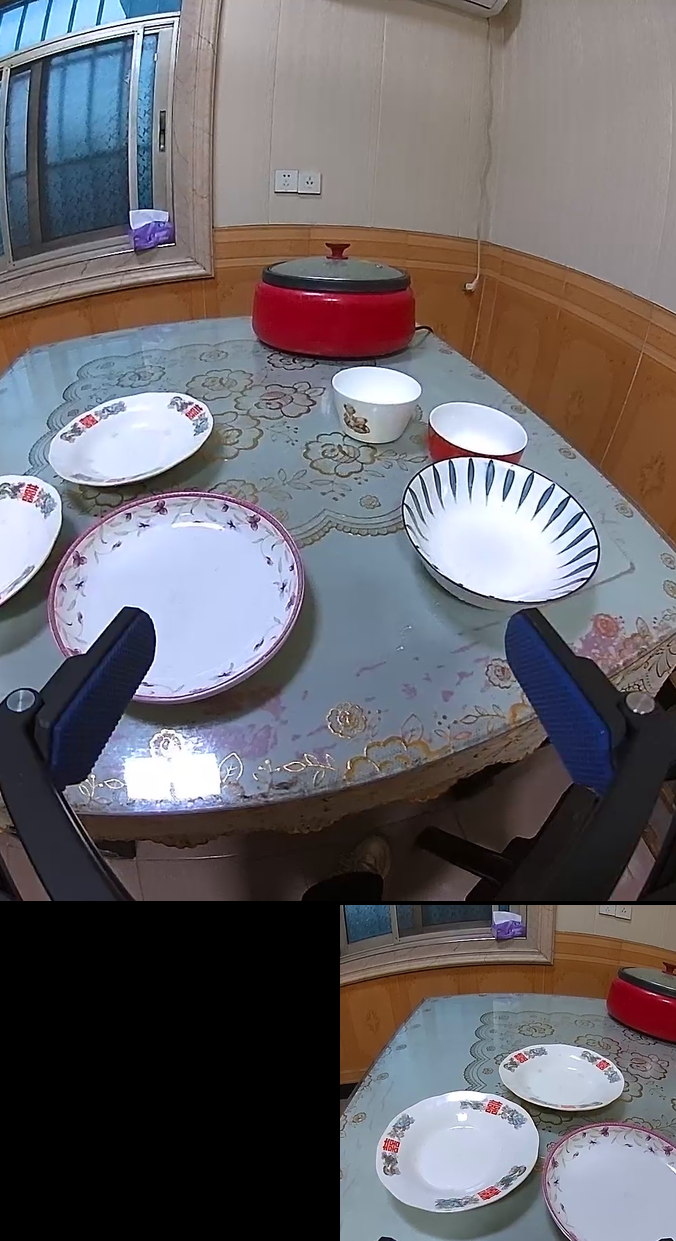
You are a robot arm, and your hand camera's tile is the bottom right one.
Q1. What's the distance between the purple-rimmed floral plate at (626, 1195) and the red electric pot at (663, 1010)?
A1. About 53cm.

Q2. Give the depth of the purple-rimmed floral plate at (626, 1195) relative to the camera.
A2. About 30cm.

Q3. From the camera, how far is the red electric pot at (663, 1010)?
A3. About 66cm.

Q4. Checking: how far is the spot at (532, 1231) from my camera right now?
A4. About 28cm.

